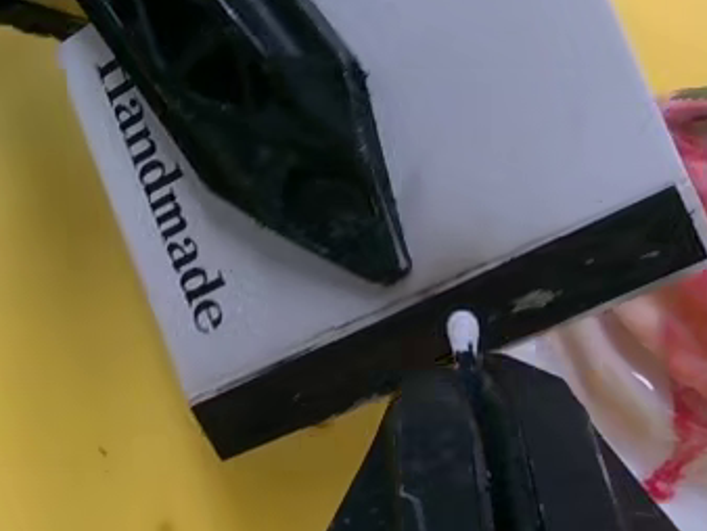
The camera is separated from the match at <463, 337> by 10.2 cm.
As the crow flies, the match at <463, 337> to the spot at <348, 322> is 2.6 cm.
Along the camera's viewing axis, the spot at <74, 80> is 12.8 cm out.
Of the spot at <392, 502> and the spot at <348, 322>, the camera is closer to the spot at <392, 502>.
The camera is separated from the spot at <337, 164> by 11.4 cm.
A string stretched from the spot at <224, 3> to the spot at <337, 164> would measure 2.7 cm.
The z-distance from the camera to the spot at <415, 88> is 11.8 cm.
